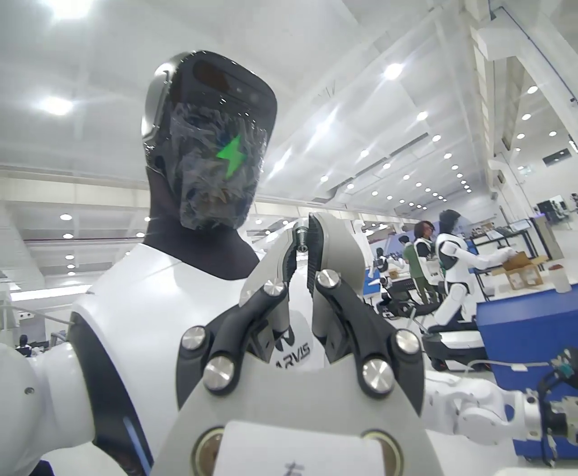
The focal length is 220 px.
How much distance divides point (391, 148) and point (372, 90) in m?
1.871

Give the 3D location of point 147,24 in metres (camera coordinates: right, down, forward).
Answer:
(-1.941, -2.609, 2.469)

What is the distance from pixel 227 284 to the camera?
0.832ft

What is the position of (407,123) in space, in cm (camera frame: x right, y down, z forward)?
(270.3, -261.4, 531.9)

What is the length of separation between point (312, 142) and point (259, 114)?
16.362 feet

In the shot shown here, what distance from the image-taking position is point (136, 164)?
397.9 cm

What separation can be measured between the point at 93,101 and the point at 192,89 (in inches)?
169.84

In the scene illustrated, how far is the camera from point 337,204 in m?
7.406

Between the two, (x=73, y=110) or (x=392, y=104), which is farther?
(x=392, y=104)

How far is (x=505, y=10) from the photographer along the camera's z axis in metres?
3.289

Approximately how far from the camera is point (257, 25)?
2.961 meters

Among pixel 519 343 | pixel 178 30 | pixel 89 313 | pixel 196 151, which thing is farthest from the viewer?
pixel 178 30

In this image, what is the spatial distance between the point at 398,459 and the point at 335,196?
7316 millimetres

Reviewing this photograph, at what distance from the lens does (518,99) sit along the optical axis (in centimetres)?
478.1

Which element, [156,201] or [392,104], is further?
[392,104]

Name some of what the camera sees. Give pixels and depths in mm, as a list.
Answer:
- small silver threaded bolt [302,234]: 128 mm

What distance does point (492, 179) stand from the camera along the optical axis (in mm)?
6620

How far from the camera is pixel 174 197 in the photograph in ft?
0.910
